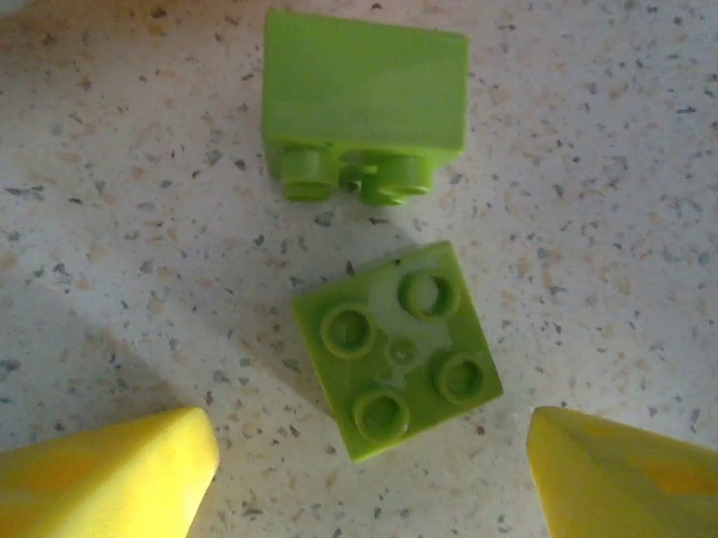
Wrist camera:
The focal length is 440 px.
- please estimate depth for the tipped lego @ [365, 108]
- 7 cm.
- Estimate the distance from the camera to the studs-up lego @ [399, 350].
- 8 cm.
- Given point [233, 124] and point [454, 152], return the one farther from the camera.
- Point [233, 124].
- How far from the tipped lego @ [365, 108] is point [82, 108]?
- 6 cm.
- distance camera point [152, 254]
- 9 cm.
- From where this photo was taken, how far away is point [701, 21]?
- 11 cm.
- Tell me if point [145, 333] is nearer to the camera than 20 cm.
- Yes.
